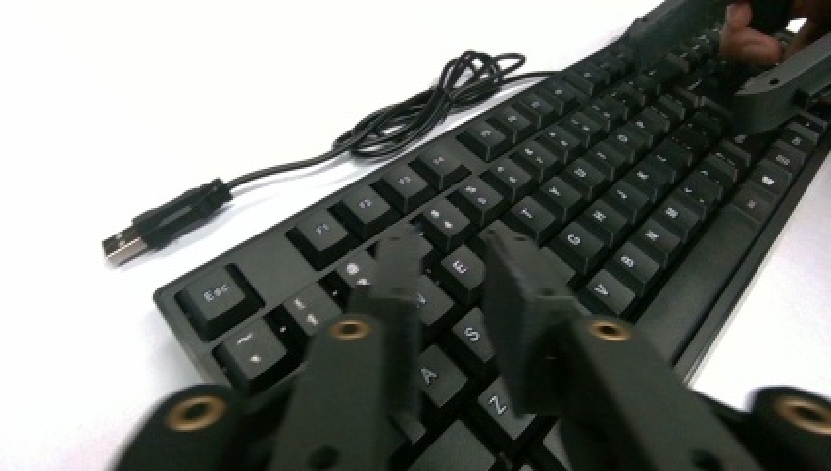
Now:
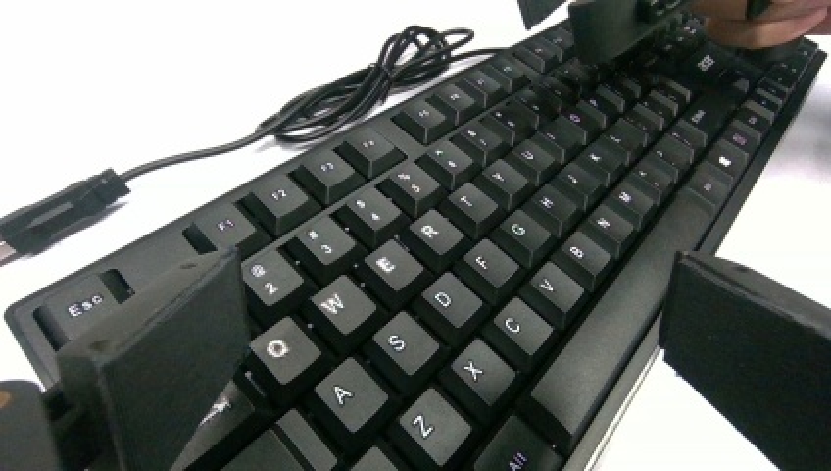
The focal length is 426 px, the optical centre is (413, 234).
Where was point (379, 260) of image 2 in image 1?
[453, 262]
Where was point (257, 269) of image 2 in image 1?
[351, 267]
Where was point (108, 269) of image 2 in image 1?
[229, 263]
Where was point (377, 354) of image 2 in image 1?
[454, 342]
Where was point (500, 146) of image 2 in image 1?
[555, 163]
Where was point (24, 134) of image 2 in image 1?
[142, 148]
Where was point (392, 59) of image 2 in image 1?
[451, 82]
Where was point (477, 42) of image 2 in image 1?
[529, 65]
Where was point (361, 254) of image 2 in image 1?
[437, 257]
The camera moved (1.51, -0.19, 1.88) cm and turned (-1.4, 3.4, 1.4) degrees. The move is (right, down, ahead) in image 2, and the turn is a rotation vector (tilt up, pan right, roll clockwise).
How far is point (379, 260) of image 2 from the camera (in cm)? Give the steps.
Match in image 1: (453, 262)
Lens distortion: small
Without the rotation = (453, 262) rotated by (1.4, -3.4, -1.4) degrees = (428, 251)
Disparity in x = 428 - 379 = 49 px
Pixels from centre = 428 - 413 = 15 px
Depth = (focal length * move right - pixels from centre * move ahead) / disparity = (426 * 1.51 - 15 * 1.88) / 49 = (643.26 - 28.2) / 49 = 615.06 / 49 = 12.6 cm
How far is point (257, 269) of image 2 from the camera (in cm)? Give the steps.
Match in image 1: (351, 267)
Lens distortion: small
Without the rotation = (351, 267) rotated by (1.4, -3.4, -1.4) degrees = (326, 259)
Disparity in x = 326 - 257 = 69 px
Pixels from centre = 326 - 413 = -87 px
Depth = (focal length * move right - pixels from centre * move ahead) / disparity = (426 * 1.51 - (-87) * 1.88) / 69 = (643.26 - (-163.56)) / 69 = 806.82 / 69 = 11.7 cm
